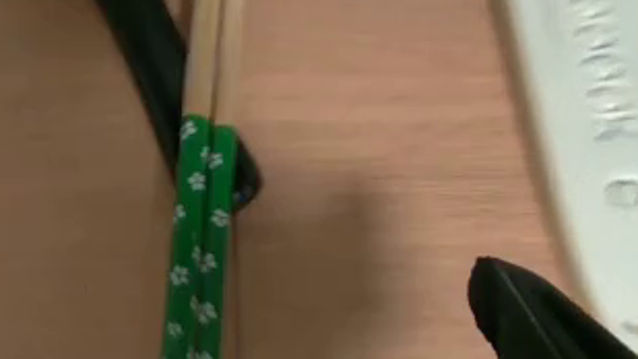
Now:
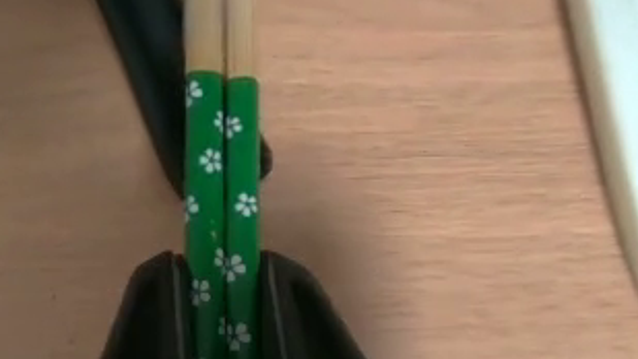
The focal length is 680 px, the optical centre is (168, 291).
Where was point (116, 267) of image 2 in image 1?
[137, 266]
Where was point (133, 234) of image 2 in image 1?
[150, 240]
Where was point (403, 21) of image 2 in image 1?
[374, 69]
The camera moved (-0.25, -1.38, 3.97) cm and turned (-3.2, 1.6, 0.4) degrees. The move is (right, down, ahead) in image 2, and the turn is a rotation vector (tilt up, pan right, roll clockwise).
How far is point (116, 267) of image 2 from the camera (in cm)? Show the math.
In image 1: (137, 266)
Lens distortion: small
Corrected for the turn = (137, 266) rotated by (3.2, -1.6, -0.4) degrees = (117, 228)
Parallax in y = 228 - 267 = -39 px
Pixels from centre = 228 - 291 = -63 px
Depth = (focal length * move down - pixels from centre * move ahead) / parallax = (680 * (-1.38) - (-63) * 3.97) / (-39) = (-938.4 - (-250.11)) / (-39) = -688.29 / (-39) = 17.6 cm
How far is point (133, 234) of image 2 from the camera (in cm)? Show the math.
In image 1: (150, 240)
Lens distortion: small
Corrected for the turn = (150, 240) rotated by (3.2, -1.6, -0.4) degrees = (130, 202)
Parallax in y = 202 - 234 = -32 px
Pixels from centre = 202 - 291 = -89 px
Depth = (focal length * move down - pixels from centre * move ahead) / parallax = (680 * (-1.38) - (-89) * 3.97) / (-32) = (-938.4 - (-353.33)) / (-32) = -585.07 / (-32) = 18.3 cm
